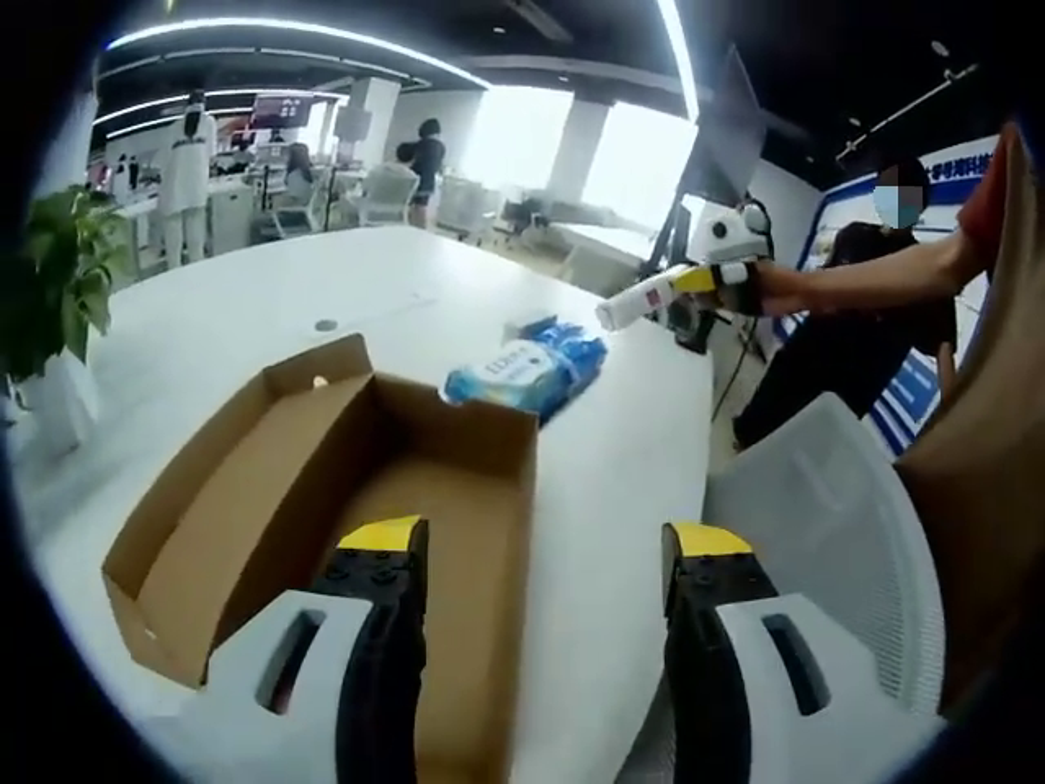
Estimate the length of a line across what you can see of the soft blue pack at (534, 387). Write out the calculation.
Real span ≈ 10.7 cm
Endpoints: (507, 341), (551, 414)
Span in pixels = √((551 − 507)² + (414 − 341)²) = 85 px
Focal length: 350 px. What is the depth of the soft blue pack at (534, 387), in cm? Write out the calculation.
Depth = focal length × real span ÷ span in pixels = 350 × 10.7 ÷ 85 = 44.1 cm
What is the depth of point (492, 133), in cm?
453.6
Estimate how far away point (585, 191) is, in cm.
450.4
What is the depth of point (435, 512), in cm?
28.3
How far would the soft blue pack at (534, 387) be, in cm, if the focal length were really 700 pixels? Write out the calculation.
Depth = focal length × real span ÷ span in pixels = 700 × 10.7 ÷ 85 = 88.1 cm
